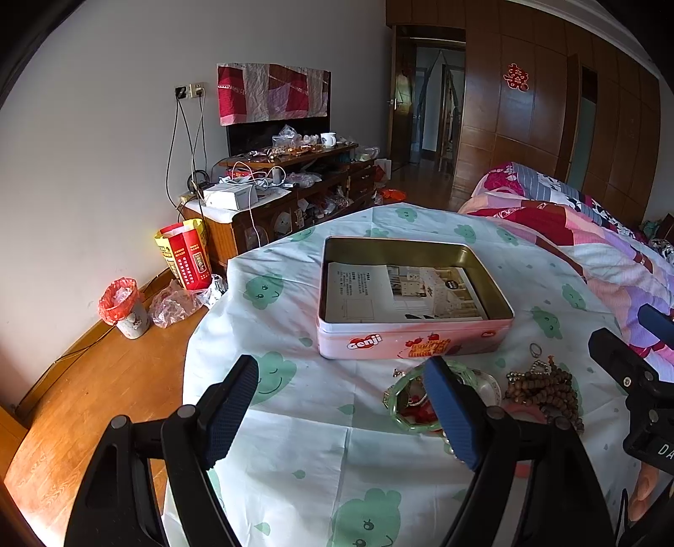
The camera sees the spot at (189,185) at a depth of 114 cm.
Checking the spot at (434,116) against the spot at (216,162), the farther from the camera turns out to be the spot at (434,116).
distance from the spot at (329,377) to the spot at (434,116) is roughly 525 cm
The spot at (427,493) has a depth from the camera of 13 cm.
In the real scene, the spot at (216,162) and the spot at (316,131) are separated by 78 cm, point to point.
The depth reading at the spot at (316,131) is 161 cm.
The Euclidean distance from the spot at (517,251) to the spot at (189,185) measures 144 cm.
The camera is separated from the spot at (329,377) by 22 cm.
